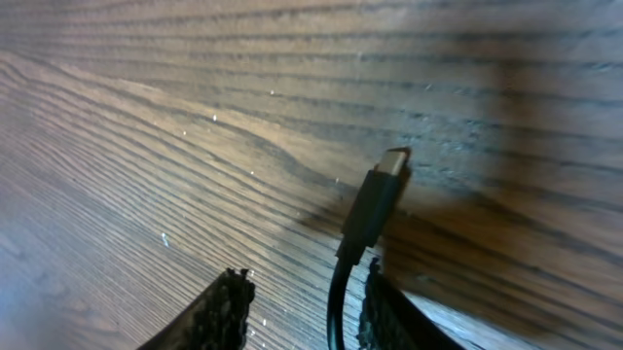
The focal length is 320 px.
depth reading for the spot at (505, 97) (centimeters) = 8
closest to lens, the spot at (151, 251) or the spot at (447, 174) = spot at (447, 174)
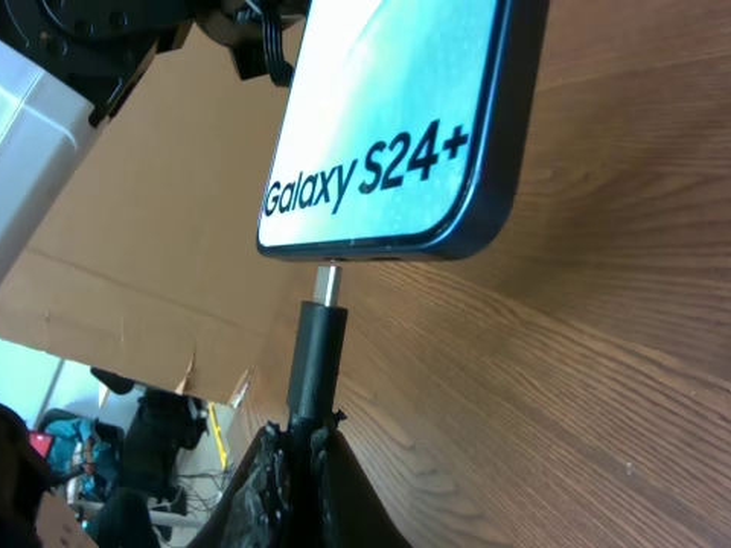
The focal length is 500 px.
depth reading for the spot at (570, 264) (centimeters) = 41
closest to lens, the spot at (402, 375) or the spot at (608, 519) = spot at (608, 519)
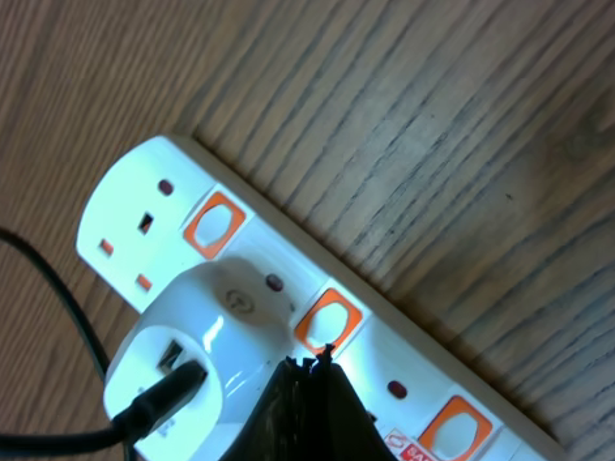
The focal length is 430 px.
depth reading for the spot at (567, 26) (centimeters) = 12
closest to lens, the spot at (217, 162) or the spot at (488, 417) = spot at (488, 417)
